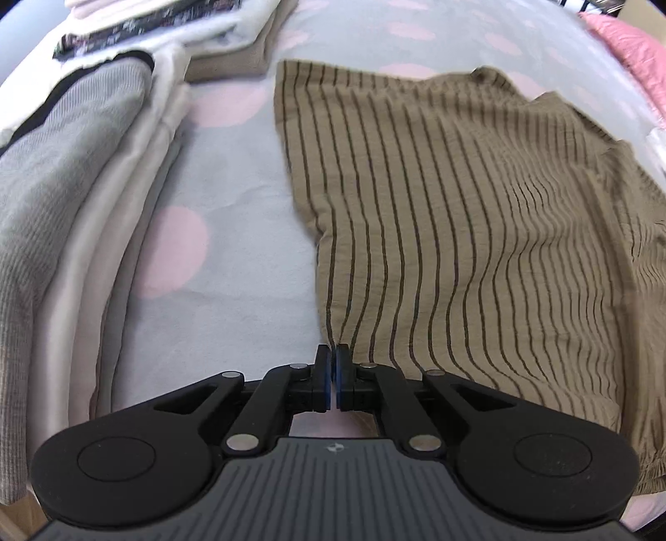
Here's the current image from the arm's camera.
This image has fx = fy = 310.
Measured in 3D, the distance from the dotted bedsheet seen at (233, 233) to the spot at pixel (355, 234) is 80 mm.
The estimated depth of the dotted bedsheet seen at (233, 233) from the camera is 197 mm.
The spot at pixel (410, 341) has a depth from the camera of 166 mm.
The z-distance from the camera to the spot at pixel (239, 242) is 195 mm.
